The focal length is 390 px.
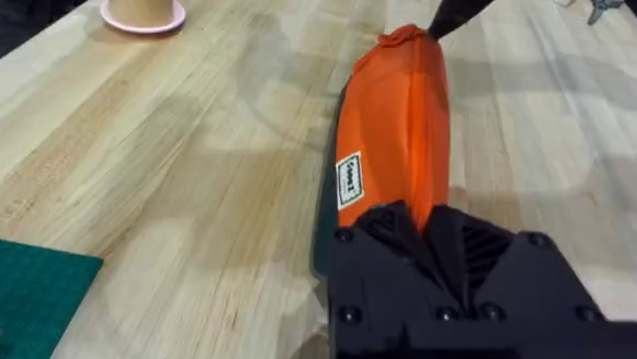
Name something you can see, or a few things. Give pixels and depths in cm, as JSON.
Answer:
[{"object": "orange fabric", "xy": [398, 125], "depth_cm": 23.1}]

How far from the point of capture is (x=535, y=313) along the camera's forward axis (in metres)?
0.105

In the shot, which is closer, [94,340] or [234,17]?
[94,340]

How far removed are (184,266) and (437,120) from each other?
0.575ft

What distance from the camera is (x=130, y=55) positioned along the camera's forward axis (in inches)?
14.41

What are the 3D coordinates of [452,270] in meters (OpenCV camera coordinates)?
(0.043, 0.029, 0.127)

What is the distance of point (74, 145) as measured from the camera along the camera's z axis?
285 millimetres

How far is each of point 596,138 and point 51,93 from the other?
519 millimetres

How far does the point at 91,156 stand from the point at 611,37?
740 millimetres

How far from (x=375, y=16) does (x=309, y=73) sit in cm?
17.6

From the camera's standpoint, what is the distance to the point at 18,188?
0.832 feet

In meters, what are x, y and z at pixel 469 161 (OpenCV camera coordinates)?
(0.136, -0.017, 0.355)

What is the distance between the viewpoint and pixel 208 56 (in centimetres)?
38.7

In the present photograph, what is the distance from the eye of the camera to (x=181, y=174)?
0.286m

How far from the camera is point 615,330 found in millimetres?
89

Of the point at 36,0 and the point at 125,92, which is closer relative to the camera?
the point at 125,92

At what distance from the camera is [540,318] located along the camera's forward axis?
10.3 centimetres

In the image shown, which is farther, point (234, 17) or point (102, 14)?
point (234, 17)
